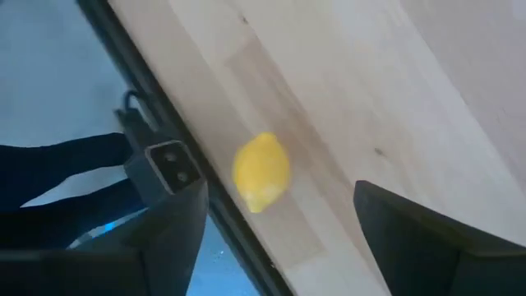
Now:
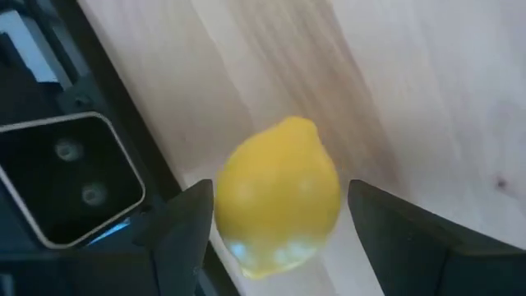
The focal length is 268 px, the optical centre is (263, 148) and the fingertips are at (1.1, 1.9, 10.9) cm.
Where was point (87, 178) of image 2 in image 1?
[178, 169]
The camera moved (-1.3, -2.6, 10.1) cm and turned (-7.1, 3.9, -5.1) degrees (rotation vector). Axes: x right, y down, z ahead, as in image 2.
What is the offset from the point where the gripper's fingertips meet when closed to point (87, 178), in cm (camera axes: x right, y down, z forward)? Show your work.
In image 1: (178, 169)
Lens distortion: small
With the camera's turn undone = (178, 169) rotated by (7.1, -3.9, 5.1) degrees = (157, 127)
Disparity in x = 157 - 87 = 70 px
Pixels from centre = 157 - 263 = -106 px
Depth = (focal length · move right - pixels from centre · move ahead) / disparity = (268 · (-1.3) - (-106) · 10.1) / 70 = (-348.4 - (-1070.6)) / 70 = 722.2 / 70 = 10.3 cm
Right of the camera = (x - centre x) · depth / focal length = (87 - 263) · 10.3 / 268 = -6.8 cm
Down from the camera = (y - centre y) · depth / focal length = (178 - 148) · 10.3 / 268 = 1.2 cm
From the fingertips = (right, down, depth) - fingertips = (-6.8, 1.2, 10.3) - (1.1, 1.9, 10.9) = (-7.9, -0.7, -0.6) cm
Between the fingers? no
